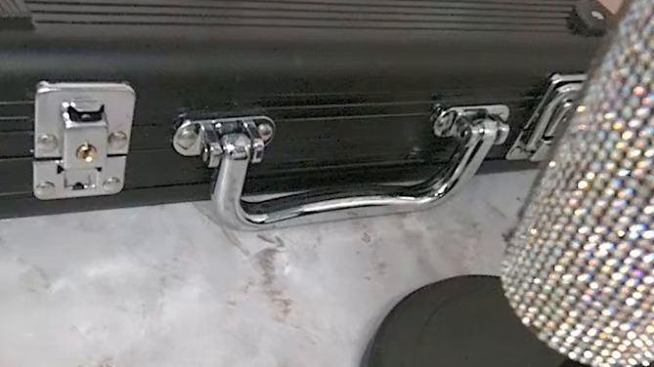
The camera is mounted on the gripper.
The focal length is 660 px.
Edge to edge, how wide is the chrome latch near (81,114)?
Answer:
1.1 inches.
